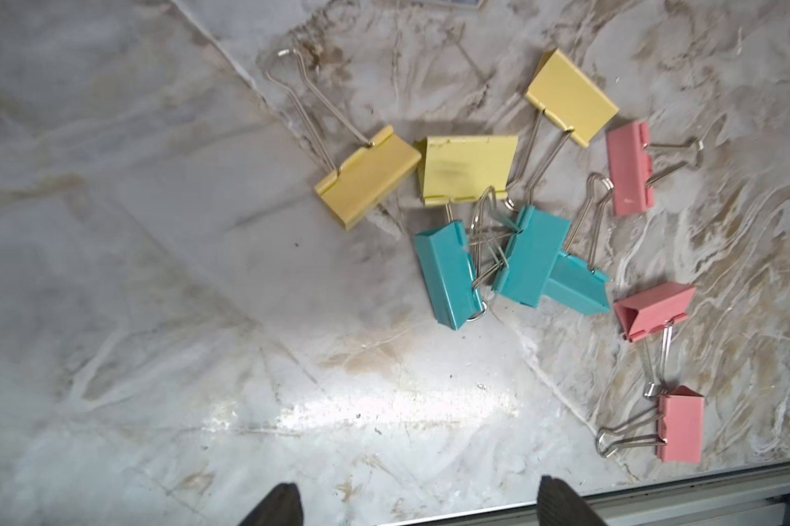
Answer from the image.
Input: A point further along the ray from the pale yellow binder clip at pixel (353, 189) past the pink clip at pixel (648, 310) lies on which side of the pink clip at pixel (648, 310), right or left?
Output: right
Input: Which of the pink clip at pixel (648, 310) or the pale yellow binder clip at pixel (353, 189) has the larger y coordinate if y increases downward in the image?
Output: the pink clip
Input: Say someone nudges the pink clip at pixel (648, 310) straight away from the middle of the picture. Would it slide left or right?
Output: right
